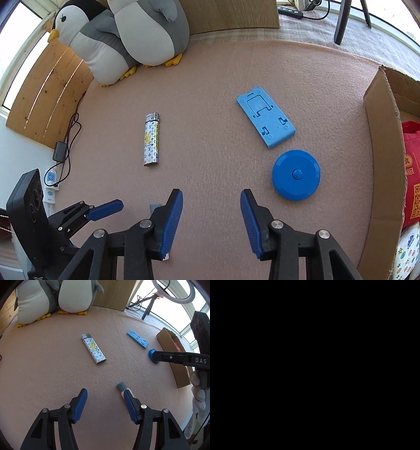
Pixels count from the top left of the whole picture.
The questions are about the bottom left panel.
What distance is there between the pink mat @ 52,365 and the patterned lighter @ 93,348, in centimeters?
My estimate is 9.1 cm.
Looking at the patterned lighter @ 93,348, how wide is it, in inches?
That'd be about 0.9 in.
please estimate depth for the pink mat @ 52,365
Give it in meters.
The pink mat @ 52,365 sits about 0.135 m away.
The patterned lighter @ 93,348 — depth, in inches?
Somewhere near 6.4 in.
